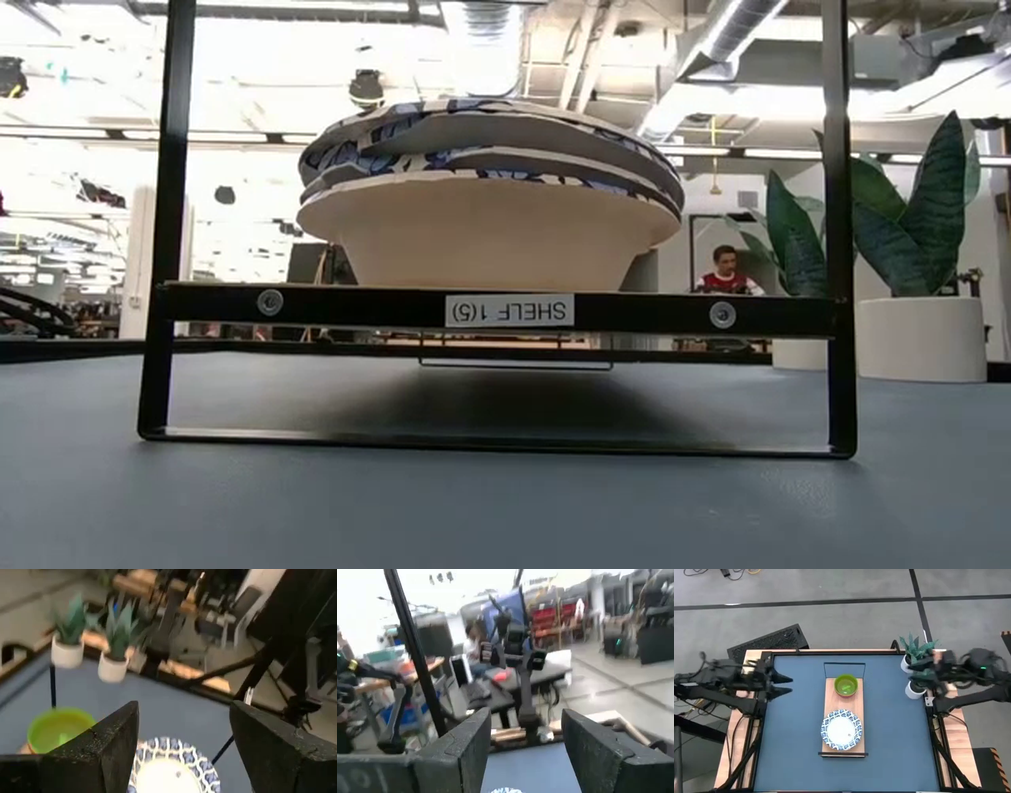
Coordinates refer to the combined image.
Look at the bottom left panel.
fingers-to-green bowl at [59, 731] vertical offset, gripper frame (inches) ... down by 8
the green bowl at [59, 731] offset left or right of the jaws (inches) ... left by 9
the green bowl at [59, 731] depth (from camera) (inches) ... 17
